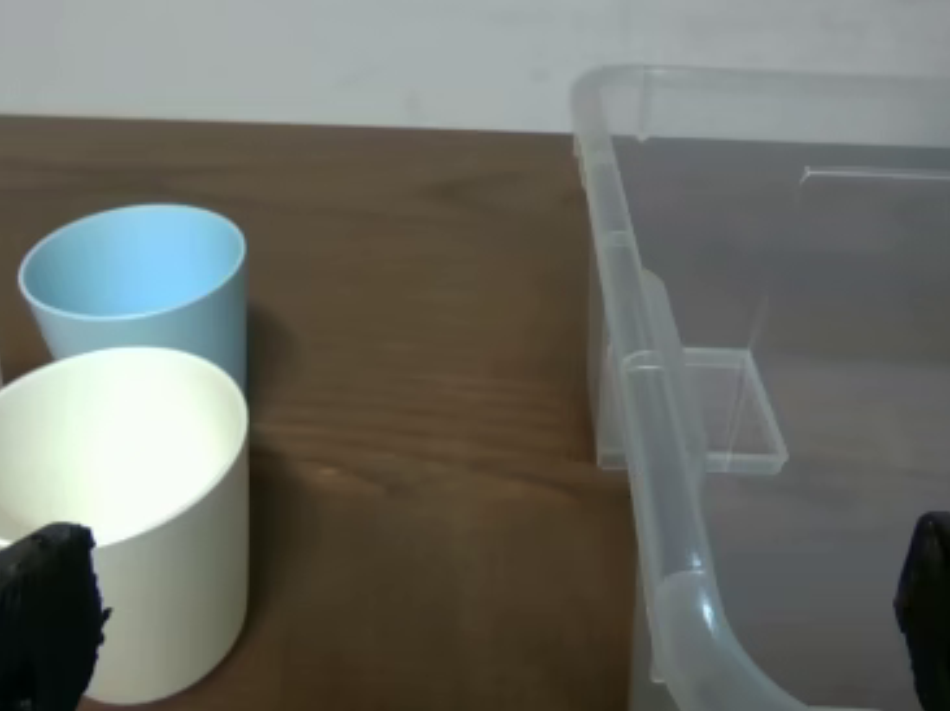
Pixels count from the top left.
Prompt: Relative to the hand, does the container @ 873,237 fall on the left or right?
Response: right

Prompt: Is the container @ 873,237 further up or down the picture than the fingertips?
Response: Up

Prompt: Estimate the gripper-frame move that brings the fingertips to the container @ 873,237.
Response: 6.5 in to the right; 2.8 in down; 9.9 in forward

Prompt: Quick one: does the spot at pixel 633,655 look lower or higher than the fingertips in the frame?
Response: Lower

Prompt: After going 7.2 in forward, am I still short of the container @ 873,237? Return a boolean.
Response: True

